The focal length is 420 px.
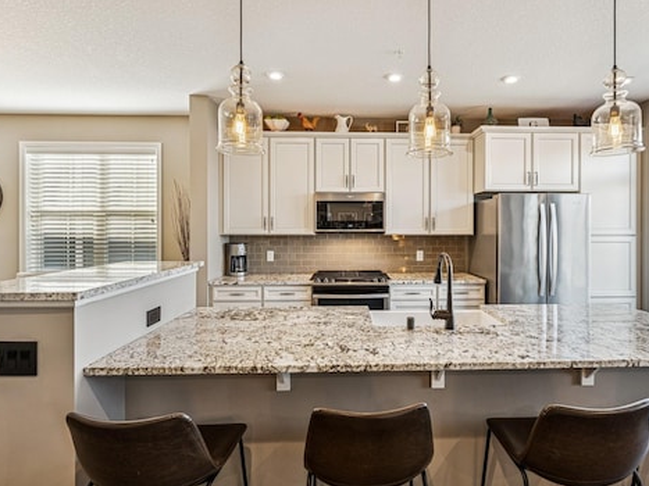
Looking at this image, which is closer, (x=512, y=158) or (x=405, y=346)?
(x=405, y=346)

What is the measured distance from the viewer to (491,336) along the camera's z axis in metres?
1.84

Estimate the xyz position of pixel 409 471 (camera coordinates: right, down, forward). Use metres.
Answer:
(0.28, 0.74, 1.36)

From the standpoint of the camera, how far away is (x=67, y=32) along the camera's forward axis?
270 centimetres

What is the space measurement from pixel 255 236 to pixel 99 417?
3.00 m

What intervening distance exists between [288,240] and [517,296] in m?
2.38

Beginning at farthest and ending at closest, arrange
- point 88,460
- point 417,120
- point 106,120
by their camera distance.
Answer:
point 106,120, point 417,120, point 88,460

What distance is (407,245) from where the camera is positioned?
14.8 feet

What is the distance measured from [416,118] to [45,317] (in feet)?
5.70

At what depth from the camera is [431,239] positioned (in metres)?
4.50

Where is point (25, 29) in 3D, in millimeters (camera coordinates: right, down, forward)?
(-1826, -1319, 2683)

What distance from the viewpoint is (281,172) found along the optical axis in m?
4.22

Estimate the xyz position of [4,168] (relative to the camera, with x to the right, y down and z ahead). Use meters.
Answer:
(-3.40, -0.81, 4.75)

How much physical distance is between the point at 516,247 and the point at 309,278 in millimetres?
1981

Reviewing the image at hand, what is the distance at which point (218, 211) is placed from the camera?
424 cm

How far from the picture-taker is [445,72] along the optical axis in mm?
3158

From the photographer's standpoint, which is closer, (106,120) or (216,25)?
(216,25)

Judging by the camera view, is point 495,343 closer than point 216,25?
Yes

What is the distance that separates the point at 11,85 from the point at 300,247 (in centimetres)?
291

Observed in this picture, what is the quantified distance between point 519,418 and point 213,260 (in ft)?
10.1

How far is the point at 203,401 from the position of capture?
1883mm

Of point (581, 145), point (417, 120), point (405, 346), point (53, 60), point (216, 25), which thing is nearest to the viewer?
point (405, 346)

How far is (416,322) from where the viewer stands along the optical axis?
7.60ft
